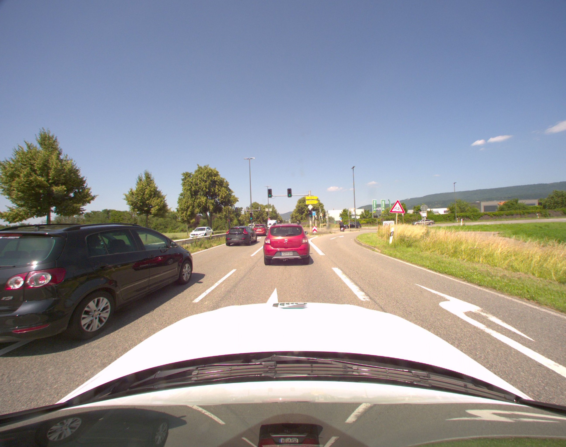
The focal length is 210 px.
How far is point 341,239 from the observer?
19336mm

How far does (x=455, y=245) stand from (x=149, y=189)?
34651mm

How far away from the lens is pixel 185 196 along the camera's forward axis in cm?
4382

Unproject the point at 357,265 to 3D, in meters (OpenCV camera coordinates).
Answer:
(2.46, 1.50, 7.40)

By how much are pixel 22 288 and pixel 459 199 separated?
322ft

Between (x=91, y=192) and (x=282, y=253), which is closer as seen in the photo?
(x=282, y=253)

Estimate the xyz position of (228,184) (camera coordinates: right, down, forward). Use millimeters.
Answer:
(-15219, -9552, 54862)

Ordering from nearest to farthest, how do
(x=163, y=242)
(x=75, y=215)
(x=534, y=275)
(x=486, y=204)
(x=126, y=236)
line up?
1. (x=126, y=236)
2. (x=163, y=242)
3. (x=534, y=275)
4. (x=75, y=215)
5. (x=486, y=204)

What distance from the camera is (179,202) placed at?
49.1 meters

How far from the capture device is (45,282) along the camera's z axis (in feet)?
8.02

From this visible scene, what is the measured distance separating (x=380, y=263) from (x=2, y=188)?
2804 centimetres

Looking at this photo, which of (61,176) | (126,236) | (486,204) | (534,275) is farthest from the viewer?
(486,204)

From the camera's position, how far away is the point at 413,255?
901cm

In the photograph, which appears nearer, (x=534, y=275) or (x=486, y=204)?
(x=534, y=275)

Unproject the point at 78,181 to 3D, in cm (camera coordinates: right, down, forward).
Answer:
(-1906, -369, 1933)

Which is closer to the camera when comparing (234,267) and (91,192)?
(234,267)

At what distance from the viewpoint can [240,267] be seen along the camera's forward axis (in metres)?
7.43

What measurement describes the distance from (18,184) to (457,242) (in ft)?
98.0

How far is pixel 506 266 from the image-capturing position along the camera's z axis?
6.53 m

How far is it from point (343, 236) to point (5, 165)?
29342 mm

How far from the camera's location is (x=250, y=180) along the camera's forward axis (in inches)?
1356

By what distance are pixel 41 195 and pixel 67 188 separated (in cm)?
170

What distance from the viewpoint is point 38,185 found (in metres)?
17.5
